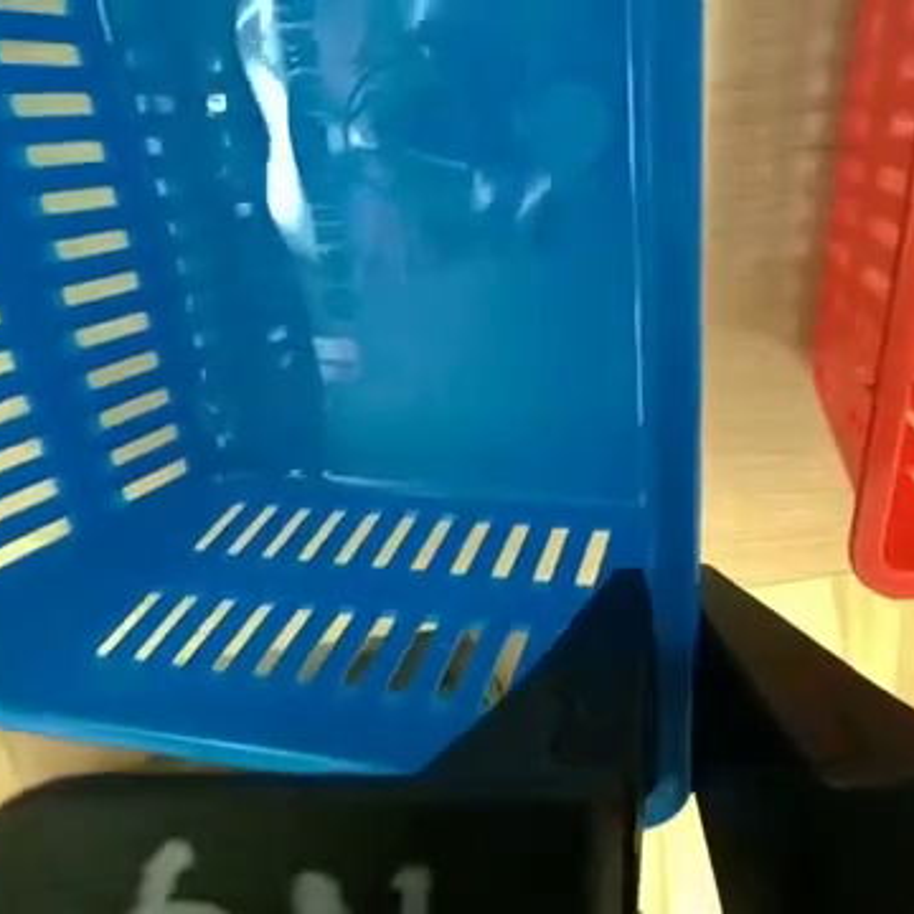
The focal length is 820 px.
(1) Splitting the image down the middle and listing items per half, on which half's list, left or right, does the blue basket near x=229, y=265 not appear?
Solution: Right.
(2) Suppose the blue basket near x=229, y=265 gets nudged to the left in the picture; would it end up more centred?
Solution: No.
